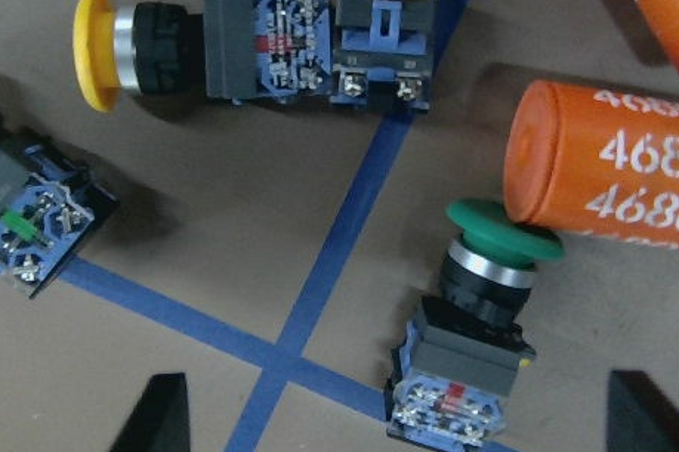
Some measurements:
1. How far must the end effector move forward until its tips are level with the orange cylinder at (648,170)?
0.036 m
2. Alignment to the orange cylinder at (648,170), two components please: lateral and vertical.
Right: 0.072 m, up: 0.044 m
